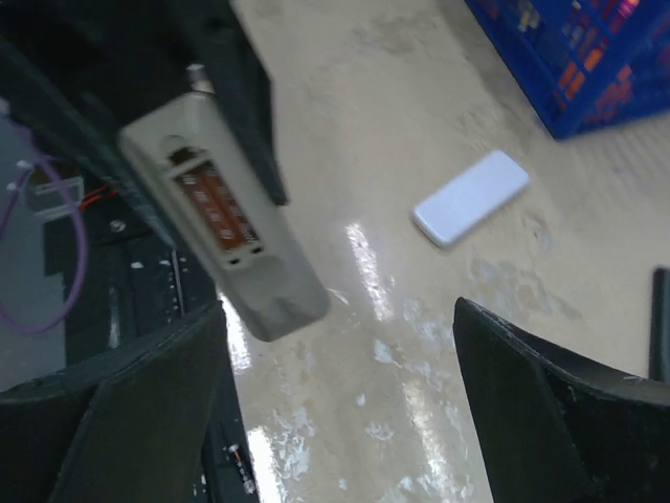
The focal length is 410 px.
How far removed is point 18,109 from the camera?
16.1 cm

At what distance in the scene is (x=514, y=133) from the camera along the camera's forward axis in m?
0.487

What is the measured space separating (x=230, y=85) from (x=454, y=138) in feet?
1.206

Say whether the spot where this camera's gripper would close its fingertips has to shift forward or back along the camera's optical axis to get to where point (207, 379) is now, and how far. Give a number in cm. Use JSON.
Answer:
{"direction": "back", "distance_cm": 2.4}

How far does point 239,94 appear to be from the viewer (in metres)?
0.175

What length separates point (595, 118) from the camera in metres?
0.448

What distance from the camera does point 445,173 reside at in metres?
0.467

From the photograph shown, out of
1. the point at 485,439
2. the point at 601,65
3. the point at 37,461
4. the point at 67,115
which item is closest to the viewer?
the point at 37,461

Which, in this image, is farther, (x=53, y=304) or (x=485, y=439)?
(x=53, y=304)

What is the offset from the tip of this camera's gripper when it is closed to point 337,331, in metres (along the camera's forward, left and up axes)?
(0.248, 0.004, -0.053)

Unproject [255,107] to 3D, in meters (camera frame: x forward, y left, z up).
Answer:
(0.194, 0.041, 0.071)

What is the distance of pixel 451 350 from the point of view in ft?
1.271

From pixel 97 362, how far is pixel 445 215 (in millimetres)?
381

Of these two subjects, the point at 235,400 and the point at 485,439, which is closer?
the point at 485,439

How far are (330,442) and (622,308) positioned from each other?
0.309 meters

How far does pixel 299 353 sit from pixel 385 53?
0.405 m

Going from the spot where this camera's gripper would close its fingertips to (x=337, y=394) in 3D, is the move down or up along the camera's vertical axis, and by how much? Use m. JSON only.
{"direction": "down", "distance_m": 0.106}

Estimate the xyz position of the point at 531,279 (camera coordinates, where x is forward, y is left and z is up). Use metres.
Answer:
(0.414, -0.190, -0.022)

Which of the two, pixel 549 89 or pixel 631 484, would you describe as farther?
pixel 549 89

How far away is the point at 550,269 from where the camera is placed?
41.7cm

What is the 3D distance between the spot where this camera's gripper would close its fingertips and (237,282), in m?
0.077

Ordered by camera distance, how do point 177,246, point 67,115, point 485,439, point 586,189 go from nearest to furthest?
point 485,439 → point 67,115 → point 177,246 → point 586,189

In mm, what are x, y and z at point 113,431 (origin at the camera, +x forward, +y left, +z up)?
(75, 42, -32)

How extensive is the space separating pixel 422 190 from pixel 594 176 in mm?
196

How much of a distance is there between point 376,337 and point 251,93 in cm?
26.5

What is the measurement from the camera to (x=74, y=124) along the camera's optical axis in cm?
16.9

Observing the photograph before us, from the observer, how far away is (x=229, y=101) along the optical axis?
6.91 inches
